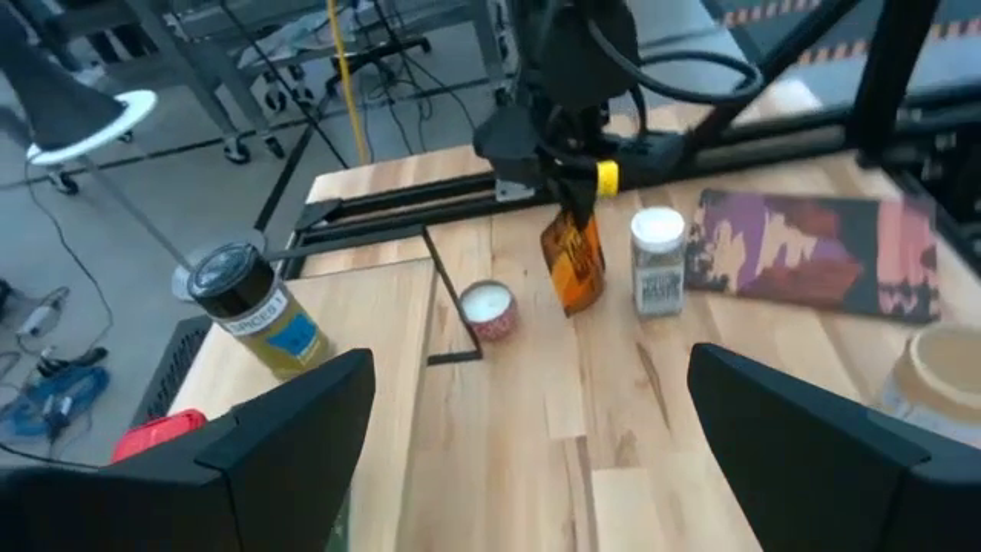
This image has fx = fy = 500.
Input: How far is the black-topped jar at column 236, row 289 displaced sideways from the gripper fingers, in centimeters? Leave out the unit. Positive means left.
Output: 15.7
Input: How far am I from the orange packet, measured at the fingertips, in centimeters? Leave out the unit.
Output: 38.3
Input: Distance the end effector must still advance to draw even with the black-topped jar at column 236, row 289, in centimeters? Leave out the unit.
Output: 16.6
